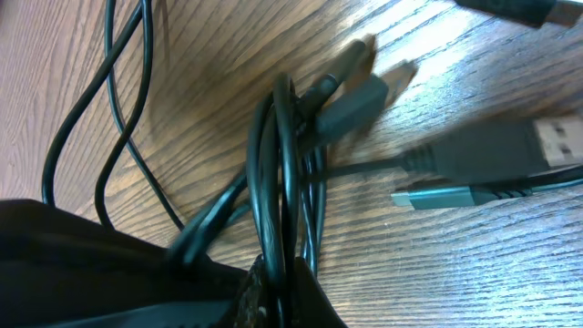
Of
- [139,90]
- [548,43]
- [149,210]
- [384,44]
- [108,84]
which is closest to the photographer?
[548,43]

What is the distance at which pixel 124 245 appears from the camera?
0.088 metres

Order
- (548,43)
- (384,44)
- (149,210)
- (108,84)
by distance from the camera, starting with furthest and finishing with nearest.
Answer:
(149,210) → (108,84) → (384,44) → (548,43)

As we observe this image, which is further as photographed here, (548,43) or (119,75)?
(119,75)

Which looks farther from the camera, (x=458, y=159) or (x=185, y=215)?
(x=185, y=215)

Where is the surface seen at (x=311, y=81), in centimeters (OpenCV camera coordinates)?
(1.0, -3.4, 12.5)

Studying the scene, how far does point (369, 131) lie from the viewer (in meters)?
0.117

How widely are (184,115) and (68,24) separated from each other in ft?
0.451

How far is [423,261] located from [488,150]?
5.1 cm

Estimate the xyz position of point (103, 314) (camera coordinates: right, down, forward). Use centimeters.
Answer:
(-4.1, 3.4, 6.5)

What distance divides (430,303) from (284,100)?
10.4cm

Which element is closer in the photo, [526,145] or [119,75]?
[526,145]

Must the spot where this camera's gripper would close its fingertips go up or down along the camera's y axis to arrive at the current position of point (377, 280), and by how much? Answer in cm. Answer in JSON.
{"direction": "down", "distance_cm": 1.8}

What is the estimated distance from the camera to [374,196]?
123mm

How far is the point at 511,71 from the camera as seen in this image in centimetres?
8.8

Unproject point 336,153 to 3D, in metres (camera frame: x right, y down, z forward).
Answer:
(0.021, -0.004, 0.128)

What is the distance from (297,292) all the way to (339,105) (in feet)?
0.219

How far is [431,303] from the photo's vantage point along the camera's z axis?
12.2cm

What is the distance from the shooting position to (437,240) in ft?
0.373

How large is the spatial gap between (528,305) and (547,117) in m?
0.066

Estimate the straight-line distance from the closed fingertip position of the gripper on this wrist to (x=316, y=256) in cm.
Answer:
5.1

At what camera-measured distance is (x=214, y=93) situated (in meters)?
0.158

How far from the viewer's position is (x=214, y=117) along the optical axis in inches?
6.40

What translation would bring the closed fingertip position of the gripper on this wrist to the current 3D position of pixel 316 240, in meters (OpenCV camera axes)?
(0.013, 0.002, 0.046)

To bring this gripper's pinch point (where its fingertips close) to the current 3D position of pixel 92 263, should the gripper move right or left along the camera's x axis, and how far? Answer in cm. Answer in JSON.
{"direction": "left", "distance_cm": 5.4}

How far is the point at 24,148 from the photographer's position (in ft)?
1.173

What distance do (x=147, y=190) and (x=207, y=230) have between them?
0.514ft
